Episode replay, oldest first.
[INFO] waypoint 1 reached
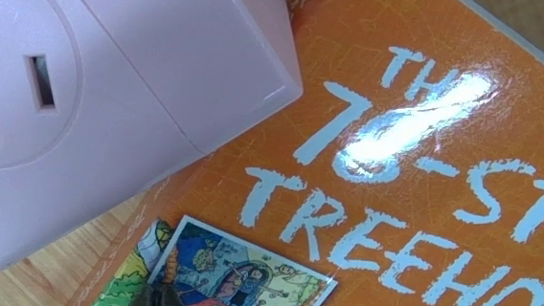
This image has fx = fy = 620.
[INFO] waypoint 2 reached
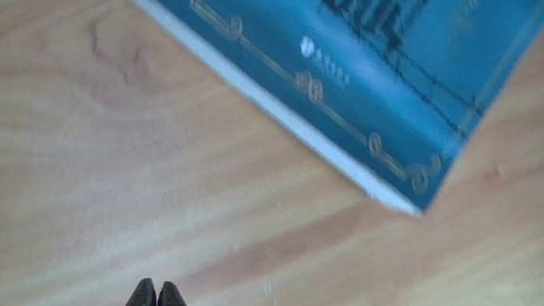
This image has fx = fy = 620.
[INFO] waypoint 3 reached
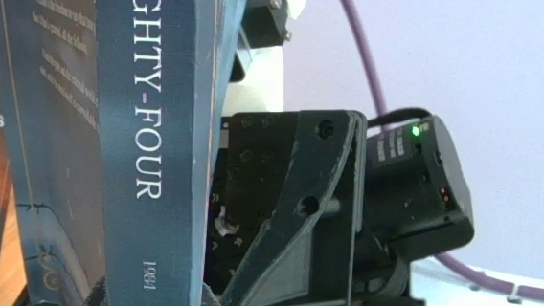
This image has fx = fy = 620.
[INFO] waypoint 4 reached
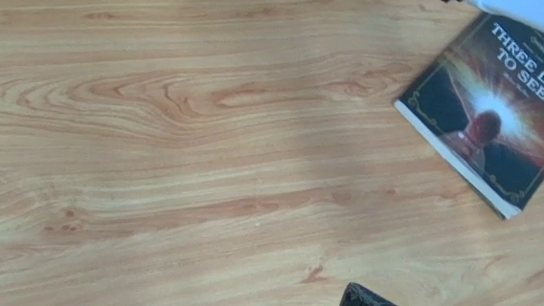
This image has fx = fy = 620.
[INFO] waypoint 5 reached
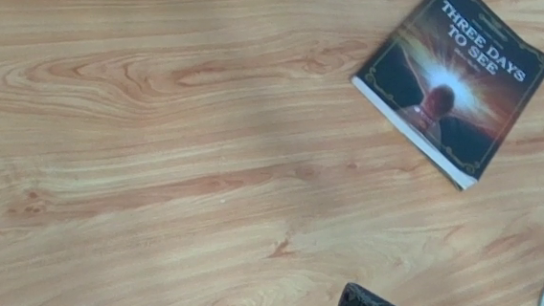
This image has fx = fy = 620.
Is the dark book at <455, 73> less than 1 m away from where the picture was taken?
Yes
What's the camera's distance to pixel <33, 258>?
0.396 m
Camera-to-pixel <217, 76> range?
0.532 m
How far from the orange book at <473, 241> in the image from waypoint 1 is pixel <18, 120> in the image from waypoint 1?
0.096 m
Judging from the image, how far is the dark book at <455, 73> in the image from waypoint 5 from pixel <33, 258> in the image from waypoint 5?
0.449 m
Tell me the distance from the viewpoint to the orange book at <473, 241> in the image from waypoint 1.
0.137 m
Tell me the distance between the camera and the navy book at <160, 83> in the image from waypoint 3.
0.087 m
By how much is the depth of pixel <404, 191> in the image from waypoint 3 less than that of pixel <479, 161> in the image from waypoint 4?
0.275 m
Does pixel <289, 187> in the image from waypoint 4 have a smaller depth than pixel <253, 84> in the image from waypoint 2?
No
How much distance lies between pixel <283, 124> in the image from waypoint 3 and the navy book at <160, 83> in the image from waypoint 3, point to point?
0.186 m
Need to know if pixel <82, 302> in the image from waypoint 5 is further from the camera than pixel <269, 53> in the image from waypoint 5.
No
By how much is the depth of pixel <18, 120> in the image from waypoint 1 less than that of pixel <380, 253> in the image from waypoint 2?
0.218 m
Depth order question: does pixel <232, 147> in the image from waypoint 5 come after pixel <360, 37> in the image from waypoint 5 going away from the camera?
No
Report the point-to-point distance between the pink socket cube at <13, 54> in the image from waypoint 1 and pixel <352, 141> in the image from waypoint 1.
0.070 m
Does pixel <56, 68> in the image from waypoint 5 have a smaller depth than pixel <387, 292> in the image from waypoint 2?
No
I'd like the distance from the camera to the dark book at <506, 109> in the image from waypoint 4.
0.641 m
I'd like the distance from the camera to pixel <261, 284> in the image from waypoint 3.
0.220 m
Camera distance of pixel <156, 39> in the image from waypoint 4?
0.516 m
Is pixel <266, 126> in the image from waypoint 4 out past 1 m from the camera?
No
